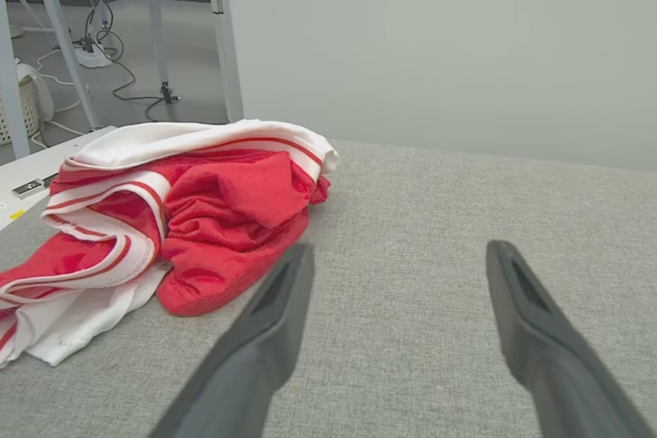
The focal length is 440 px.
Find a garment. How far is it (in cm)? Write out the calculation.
Position in the image: (184, 195)
Endpoints: (100, 138), (153, 292)
Size in pixels = sqrt((153 - 100)^2 + (292 - 138)^2) = 163 px
Real size ≈ 8.9 cm
Depth = focal length * real size / size in pixels = 440 * 8.9 / 163 = 24.0 cm
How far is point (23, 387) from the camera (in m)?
0.196
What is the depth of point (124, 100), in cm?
129.4
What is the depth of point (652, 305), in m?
0.259
